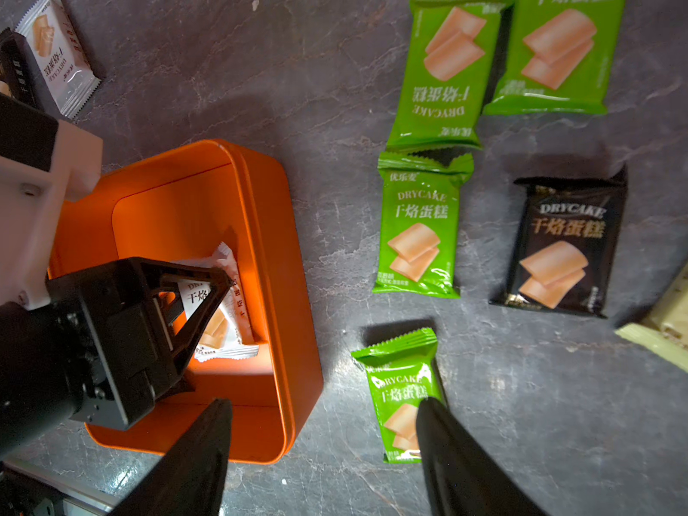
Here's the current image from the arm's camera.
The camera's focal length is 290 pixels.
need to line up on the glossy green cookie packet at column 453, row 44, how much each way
Translate 6.9 cm to the right and 11.2 cm up.
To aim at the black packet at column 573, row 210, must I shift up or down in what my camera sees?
Up in the wrist-cam view.
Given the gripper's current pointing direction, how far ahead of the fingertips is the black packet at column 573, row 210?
Looks like 7.5 cm.
